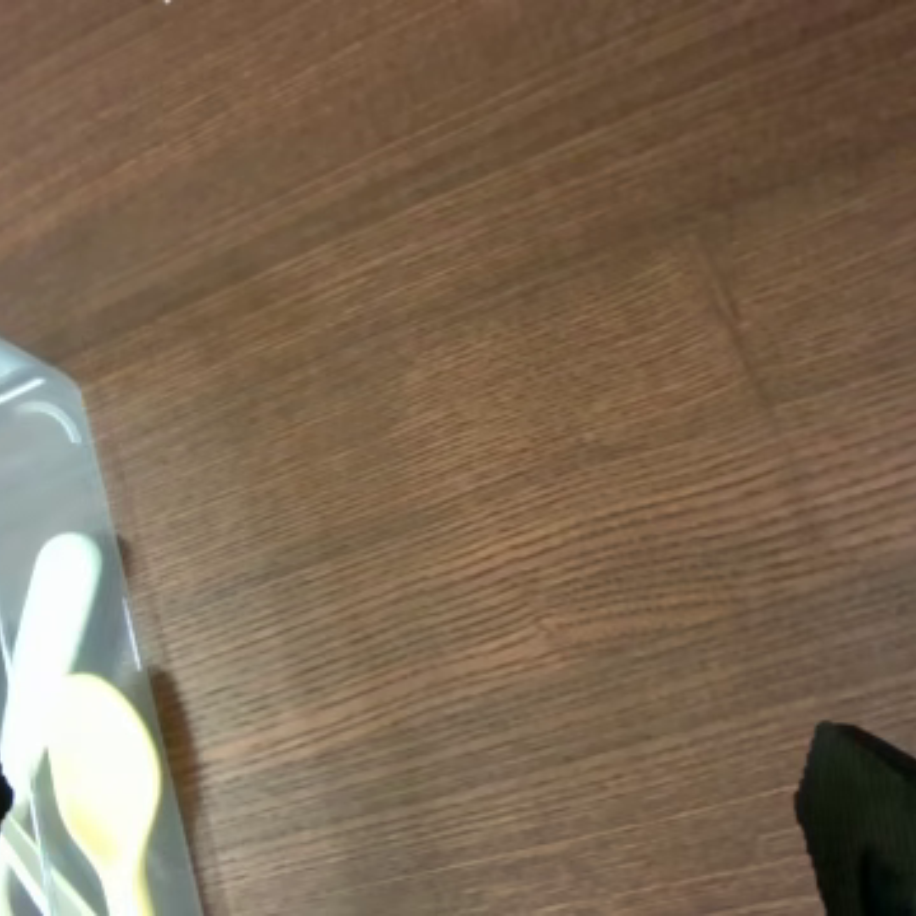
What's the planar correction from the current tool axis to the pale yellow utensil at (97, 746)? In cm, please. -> 8.7 cm left, then 10.3 cm down
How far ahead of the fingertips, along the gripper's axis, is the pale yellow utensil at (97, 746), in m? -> About 0.107 m
